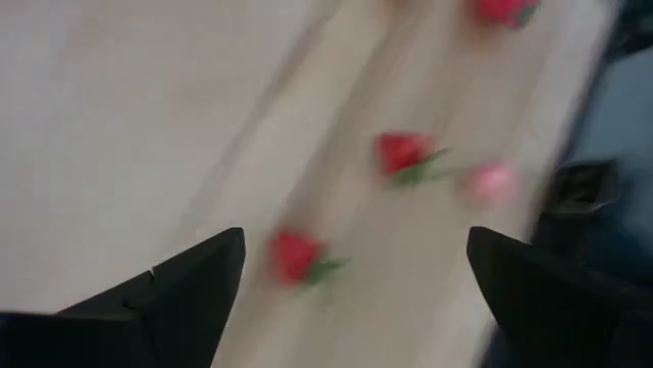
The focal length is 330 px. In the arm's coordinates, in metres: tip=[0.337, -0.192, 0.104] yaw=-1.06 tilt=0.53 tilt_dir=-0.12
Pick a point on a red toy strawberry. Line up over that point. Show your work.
Red toy strawberry: pixel (302, 266)
Where the gripper would land: (289, 229)
Error right in the picture: about 0.005 m
Error up in the picture: about -0.022 m
Picture right, in the arm's axes = (cos(yaw), sin(yaw)) = (cos(-1.06), sin(-1.06)) = (0.489, -0.872)
Picture up, in the arm's axes = (-sin(yaw), cos(yaw)) = (0.872, 0.489)
Move = error right * picture right + error up * picture up = 0.005 * (0.489, -0.872) + (-0.022) * (0.872, 0.489) = (-0.017, -0.015) m
Goal = tip + move = (0.337, -0.192) + (-0.017, -0.015) = (0.320, -0.207) m
Distance to move = sqrt((-0.017)^2 + (-0.015)^2) = 0.023 m
Already lined up (within 0.02 m)? 0.023 >= 0.02, so no
